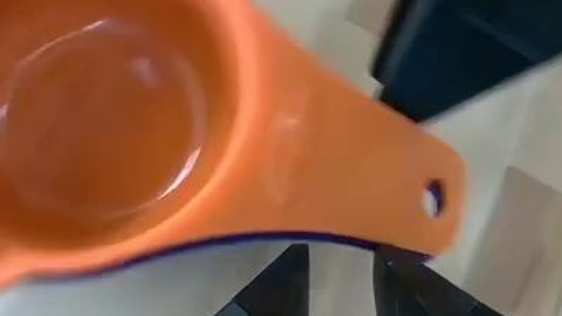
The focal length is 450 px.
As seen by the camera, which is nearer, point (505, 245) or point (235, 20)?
point (235, 20)

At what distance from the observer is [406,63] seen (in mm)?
102

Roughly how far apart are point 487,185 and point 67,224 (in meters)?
0.144

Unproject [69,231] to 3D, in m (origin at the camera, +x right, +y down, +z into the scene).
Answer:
(-0.054, 0.019, 0.118)

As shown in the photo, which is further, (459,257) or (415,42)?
(459,257)

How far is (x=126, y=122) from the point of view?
0.137 m

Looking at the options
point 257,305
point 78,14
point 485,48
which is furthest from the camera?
point 78,14

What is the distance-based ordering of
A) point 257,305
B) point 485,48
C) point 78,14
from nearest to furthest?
1. point 257,305
2. point 485,48
3. point 78,14

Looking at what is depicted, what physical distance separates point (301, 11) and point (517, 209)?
111mm

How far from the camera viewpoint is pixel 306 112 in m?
0.099

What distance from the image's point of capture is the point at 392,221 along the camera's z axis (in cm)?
10.6

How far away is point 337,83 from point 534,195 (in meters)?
0.115

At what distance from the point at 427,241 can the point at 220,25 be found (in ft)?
0.234

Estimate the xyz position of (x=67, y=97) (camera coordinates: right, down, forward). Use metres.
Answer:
(-0.061, -0.017, 0.134)

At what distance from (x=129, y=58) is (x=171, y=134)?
0.025 metres

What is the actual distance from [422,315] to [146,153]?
0.095 m

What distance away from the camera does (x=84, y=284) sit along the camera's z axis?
5.47 inches

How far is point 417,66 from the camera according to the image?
101 mm

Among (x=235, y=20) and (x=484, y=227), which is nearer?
(x=235, y=20)

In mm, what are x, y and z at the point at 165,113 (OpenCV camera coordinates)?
(-34, -13, 138)

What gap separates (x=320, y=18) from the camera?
0.167m

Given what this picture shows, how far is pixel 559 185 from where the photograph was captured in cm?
17.4

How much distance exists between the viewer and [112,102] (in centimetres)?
13.7
